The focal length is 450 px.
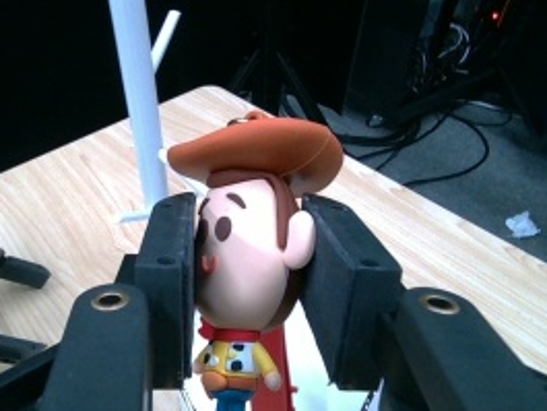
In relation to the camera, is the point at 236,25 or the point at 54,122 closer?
the point at 54,122

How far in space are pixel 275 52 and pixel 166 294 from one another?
1441mm

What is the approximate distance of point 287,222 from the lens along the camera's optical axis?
95 millimetres

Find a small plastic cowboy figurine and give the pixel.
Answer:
(250,279)

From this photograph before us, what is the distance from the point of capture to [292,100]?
1700 mm

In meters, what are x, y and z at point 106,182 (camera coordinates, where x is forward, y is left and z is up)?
(0.494, 0.191, 0.026)

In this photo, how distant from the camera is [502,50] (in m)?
1.80

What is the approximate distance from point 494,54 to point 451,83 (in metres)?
0.23

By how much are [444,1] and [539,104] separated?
43.9 cm

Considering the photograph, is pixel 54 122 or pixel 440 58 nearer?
pixel 54 122

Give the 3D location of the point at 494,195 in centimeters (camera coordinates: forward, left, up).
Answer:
(149.1, -67.5, 3.0)

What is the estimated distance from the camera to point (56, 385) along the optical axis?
0.161 feet

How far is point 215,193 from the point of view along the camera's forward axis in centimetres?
10.0

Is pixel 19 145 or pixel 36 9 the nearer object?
pixel 36 9

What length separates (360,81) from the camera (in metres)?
1.62

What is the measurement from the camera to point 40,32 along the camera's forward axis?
915 mm

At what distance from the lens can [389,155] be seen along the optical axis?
5.318 feet

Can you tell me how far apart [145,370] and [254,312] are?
39 millimetres
